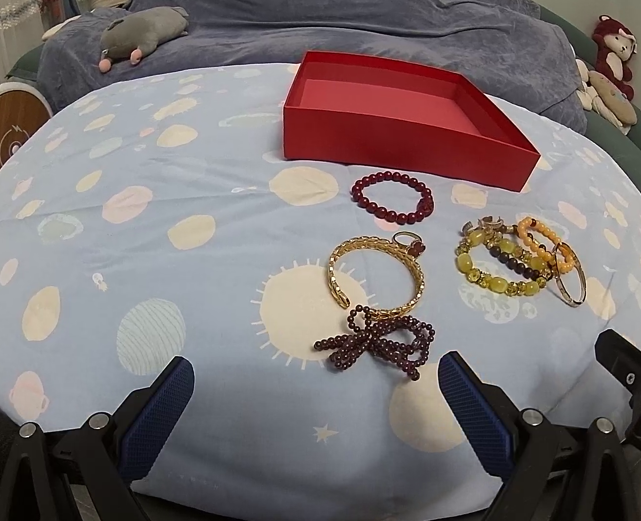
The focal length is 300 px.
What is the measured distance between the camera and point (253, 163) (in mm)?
246

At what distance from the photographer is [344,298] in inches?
6.49

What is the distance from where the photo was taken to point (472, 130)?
1.085ft

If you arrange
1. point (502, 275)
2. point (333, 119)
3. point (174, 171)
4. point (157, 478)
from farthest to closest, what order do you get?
point (174, 171), point (333, 119), point (502, 275), point (157, 478)

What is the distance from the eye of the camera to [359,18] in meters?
0.943

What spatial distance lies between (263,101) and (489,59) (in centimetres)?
106.2

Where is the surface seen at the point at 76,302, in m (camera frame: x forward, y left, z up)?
(0.152, 0.165, -0.028)

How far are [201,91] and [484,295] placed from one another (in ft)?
1.426

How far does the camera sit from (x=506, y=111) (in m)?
0.425

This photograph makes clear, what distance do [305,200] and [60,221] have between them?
0.229 m

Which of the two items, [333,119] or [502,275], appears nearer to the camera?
[502,275]

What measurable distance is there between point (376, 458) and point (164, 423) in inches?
3.73

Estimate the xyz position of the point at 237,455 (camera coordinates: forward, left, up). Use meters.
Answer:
(0.113, 0.038, -0.090)

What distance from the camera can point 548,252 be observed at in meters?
0.198

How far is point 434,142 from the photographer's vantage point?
0.739 feet

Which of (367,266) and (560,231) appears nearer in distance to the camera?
(367,266)

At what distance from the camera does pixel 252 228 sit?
19.9 cm

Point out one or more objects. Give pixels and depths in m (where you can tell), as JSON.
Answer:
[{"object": "gold chain bangle", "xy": [377, 276]}, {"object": "red box", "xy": [403, 120]}, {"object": "red-stone ring", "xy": [411, 245]}, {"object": "dark red bead bracelet", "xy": [392, 198]}, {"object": "blue planet-print cloth", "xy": [196, 205], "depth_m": 0.211}, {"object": "garnet bead strand", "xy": [377, 344]}]
